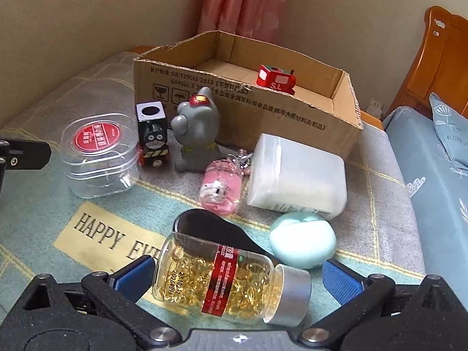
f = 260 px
[request] In this image, is the pink keychain seen at 222,182 narrower than 80 millimeters?
[reply] Yes.
[request] I'd like the distance from the camera to the white container seen at 294,176. Give it in mm. Roughly is fine.
[reply] 210
[request] In the actual world, the cardboard box seen at 321,117 is how far from the white container seen at 294,176? Give it in mm. Roughly is fine.
[reply] 69
